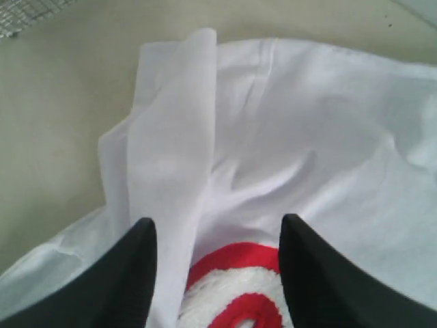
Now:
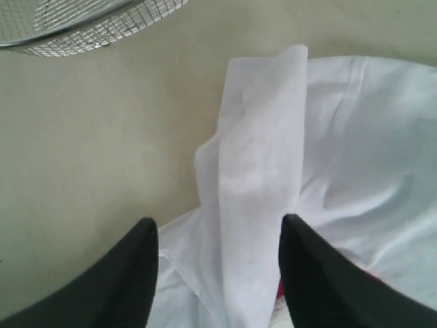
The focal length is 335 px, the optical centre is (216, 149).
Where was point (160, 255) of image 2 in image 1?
[70, 253]
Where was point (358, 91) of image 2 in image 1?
[268, 73]
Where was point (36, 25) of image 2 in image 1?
out of view
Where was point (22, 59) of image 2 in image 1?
out of view
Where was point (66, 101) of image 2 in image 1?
out of view
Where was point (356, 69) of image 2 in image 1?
[265, 51]
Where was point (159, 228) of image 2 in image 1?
[69, 225]
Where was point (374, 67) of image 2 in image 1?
[283, 48]
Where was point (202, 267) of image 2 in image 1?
hidden
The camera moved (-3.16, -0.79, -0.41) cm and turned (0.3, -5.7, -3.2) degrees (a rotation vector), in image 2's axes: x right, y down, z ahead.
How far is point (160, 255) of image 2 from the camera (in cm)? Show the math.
Match in image 1: (70, 253)
Lens distortion: small
Without the rotation = (70, 253) rotated by (-0.3, 5.7, 3.2) degrees = (103, 244)
Shift in x = 103 - 160 = -57 px
Pixels from centre = 103 - 216 = -113 px
Depth = (focal length · move right - pixels from centre · move ahead) / shift = (335 · (-3.16) - (-113) · (-0.41)) / (-57) = (-1058.6 - 46.33) / (-57) = -1104.93 / (-57) = 19.4 cm
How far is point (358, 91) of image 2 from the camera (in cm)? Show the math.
Match in image 1: (268, 73)
Lens distortion: small
Without the rotation = (268, 73) rotated by (-0.3, 5.7, 3.2) degrees = (307, 77)
Shift in x = 307 - 358 = -51 px
Pixels from centre = 307 - 216 = 91 px
Depth = (focal length · move right - pixels from centre · move ahead) / shift = (335 · (-3.16) - 91 · (-0.41)) / (-51) = (-1058.6 - (-37.31)) / (-51) = -1021.29 / (-51) = 20.0 cm
